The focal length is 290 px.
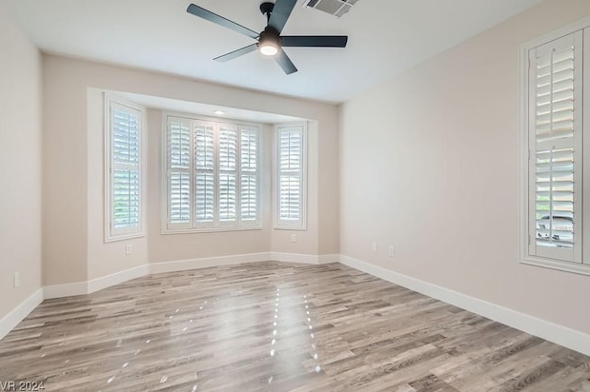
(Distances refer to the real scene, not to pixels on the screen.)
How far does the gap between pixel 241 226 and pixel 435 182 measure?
3142 mm

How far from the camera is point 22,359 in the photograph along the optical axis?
6.99ft

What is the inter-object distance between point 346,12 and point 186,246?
3879 millimetres

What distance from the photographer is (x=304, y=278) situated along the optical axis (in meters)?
4.14

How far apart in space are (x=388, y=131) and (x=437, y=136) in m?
0.81

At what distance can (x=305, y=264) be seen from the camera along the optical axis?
4.91 metres

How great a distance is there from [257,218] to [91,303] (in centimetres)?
267

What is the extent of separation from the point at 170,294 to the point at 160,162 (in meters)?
2.04

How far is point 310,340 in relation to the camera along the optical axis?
94.5 inches

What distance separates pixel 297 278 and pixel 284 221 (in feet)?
4.27

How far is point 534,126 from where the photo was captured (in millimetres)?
2470

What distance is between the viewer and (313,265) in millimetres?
4835

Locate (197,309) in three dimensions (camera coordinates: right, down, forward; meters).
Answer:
(-1.02, 1.19, 3.04)

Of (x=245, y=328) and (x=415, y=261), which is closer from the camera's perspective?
(x=245, y=328)

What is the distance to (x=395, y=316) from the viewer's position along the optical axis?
2.87m

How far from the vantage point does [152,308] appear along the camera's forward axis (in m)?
3.07

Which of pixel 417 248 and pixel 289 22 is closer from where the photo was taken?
pixel 289 22

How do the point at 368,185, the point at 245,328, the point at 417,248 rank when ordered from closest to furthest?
the point at 245,328, the point at 417,248, the point at 368,185

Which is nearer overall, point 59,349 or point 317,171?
point 59,349

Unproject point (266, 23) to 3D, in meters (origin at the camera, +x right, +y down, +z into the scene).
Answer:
(-0.27, -1.63, 2.72)

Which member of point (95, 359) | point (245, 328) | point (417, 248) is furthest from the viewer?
point (417, 248)

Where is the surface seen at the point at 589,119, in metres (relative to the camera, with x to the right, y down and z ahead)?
(2.19, -0.57, 2.15)

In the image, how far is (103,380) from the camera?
189 centimetres
